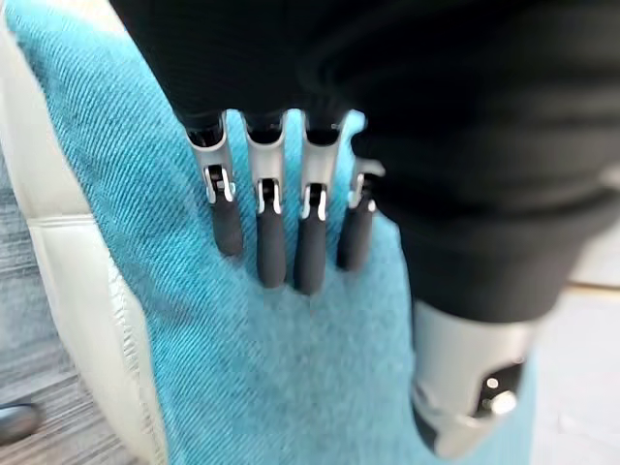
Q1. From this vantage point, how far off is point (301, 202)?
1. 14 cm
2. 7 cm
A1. 1.

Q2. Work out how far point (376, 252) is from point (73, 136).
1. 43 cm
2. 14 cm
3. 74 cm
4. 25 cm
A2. 2.

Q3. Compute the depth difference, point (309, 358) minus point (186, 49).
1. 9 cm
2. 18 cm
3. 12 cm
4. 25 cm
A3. 1.

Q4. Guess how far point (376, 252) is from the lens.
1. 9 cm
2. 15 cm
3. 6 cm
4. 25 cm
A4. 2.

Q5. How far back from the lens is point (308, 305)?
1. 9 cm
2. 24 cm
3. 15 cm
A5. 3.

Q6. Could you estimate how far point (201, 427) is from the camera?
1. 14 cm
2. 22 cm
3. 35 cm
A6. 1.

